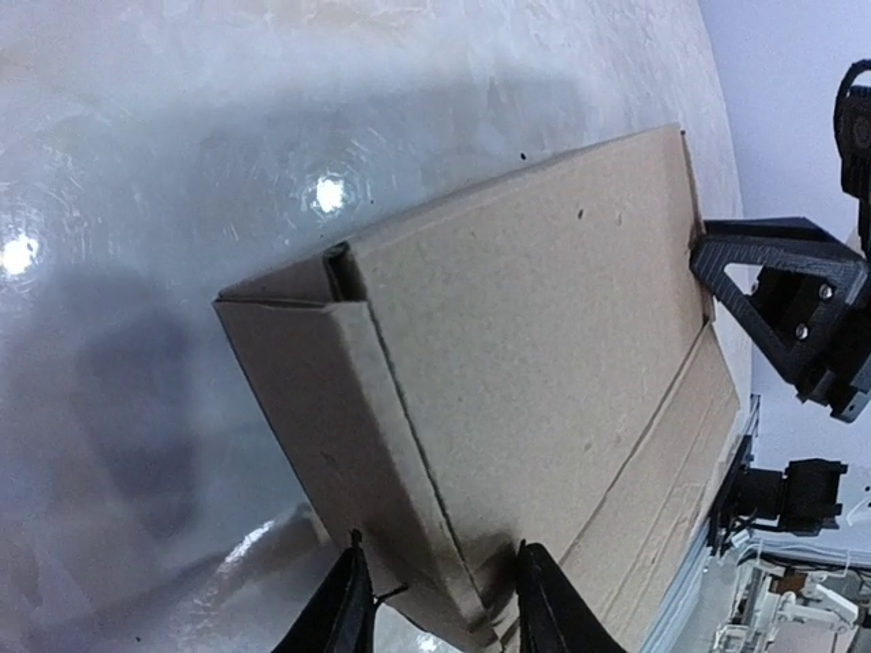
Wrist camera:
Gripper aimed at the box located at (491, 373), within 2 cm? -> no
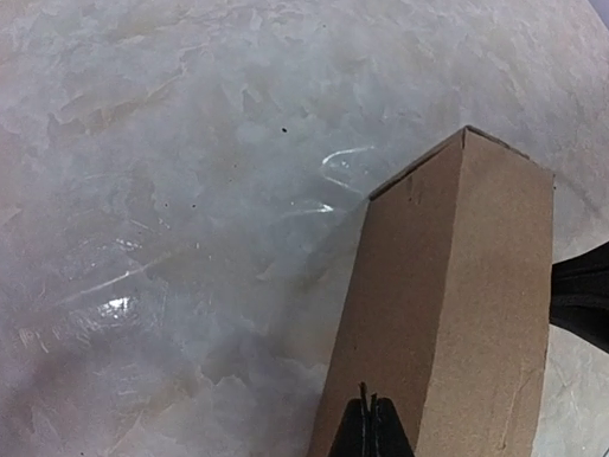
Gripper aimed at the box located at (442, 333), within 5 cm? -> yes
